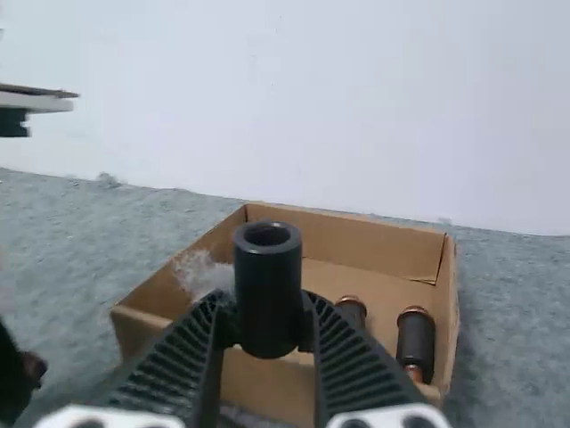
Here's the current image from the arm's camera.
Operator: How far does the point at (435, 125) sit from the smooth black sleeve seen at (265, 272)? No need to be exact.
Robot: Just about 0.31m.
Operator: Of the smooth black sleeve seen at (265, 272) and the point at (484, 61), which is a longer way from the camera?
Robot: The more distant is the point at (484, 61).
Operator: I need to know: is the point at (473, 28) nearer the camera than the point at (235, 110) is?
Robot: yep
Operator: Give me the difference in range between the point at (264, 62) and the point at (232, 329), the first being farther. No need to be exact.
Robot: Roughly 0.28m farther from the camera.
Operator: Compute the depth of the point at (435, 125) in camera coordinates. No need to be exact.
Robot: Estimated at 0.36m.
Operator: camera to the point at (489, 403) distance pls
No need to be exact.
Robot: Maybe 0.19m.
